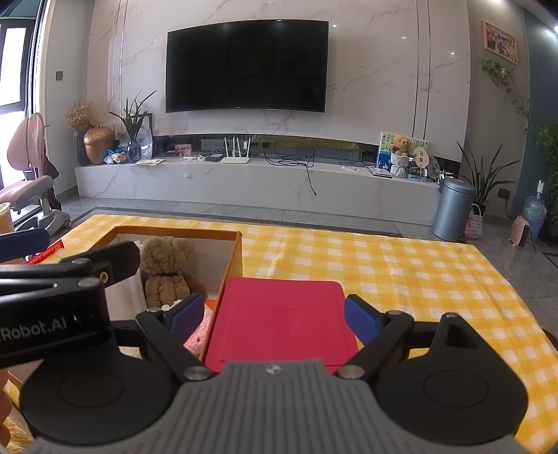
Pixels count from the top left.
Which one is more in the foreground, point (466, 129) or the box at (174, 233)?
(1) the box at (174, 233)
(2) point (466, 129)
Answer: 1
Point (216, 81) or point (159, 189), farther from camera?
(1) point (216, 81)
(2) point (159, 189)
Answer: 2
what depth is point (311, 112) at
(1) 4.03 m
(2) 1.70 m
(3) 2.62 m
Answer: 2
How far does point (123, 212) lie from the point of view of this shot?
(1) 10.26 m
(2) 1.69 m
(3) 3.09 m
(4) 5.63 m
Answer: 2
